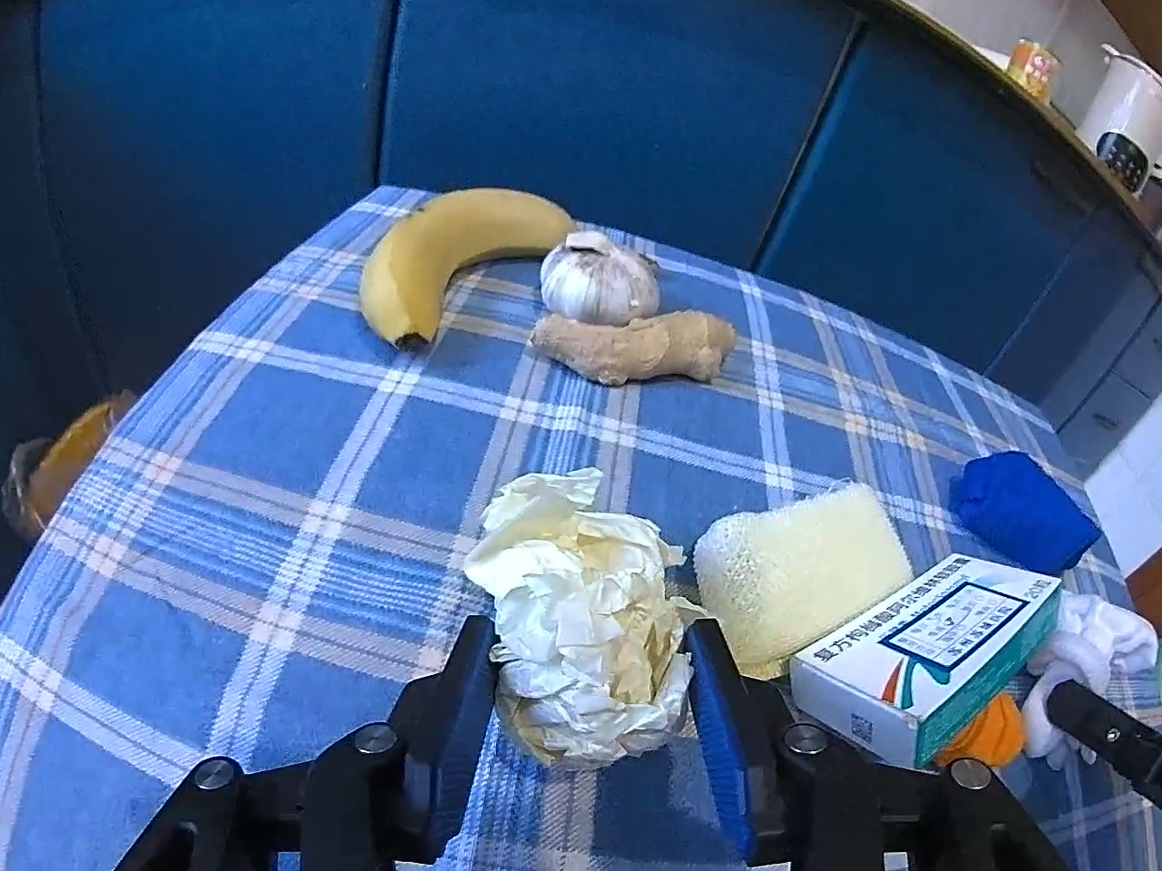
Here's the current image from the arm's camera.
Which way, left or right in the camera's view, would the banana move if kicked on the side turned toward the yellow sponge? left
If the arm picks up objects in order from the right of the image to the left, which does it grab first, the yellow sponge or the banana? the yellow sponge
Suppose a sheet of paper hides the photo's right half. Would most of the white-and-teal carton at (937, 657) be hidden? yes
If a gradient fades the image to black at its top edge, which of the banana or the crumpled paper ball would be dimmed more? the banana
